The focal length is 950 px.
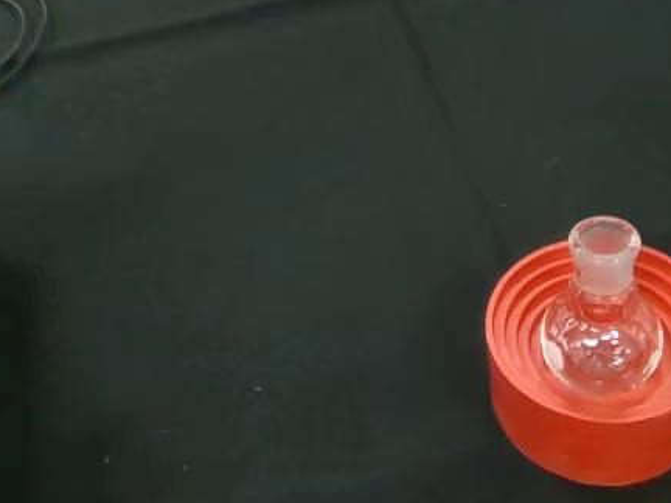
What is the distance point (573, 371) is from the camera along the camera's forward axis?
1.255ft

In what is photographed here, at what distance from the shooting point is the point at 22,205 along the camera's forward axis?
0.553 metres

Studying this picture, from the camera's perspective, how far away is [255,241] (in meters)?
0.510

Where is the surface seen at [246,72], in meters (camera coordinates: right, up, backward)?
(-0.057, 0.114, -0.599)

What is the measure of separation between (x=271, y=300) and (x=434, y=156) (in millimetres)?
127

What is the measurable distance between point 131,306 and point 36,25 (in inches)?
10.54

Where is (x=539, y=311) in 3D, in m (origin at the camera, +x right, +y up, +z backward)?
(0.088, -0.026, -0.408)

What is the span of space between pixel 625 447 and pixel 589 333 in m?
0.046

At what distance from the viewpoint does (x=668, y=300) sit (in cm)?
39.6

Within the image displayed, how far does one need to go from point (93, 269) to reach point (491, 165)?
223 millimetres

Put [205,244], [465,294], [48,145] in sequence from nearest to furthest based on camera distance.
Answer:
[465,294], [205,244], [48,145]

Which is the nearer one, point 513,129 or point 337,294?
point 337,294

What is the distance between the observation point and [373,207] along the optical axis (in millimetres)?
514

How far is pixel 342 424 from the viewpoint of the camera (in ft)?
1.425

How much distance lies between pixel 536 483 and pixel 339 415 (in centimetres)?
9.3

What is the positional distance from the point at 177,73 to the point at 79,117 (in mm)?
66

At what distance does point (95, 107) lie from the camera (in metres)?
0.598

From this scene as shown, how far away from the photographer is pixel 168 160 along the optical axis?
0.559 m

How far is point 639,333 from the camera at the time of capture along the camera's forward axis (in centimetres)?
38.1

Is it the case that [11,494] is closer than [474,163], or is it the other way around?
[11,494]

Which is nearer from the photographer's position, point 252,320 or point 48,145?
point 252,320

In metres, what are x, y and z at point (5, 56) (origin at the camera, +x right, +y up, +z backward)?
(-0.220, 0.131, -0.644)

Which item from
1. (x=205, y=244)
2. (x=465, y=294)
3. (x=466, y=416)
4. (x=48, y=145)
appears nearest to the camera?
(x=466, y=416)
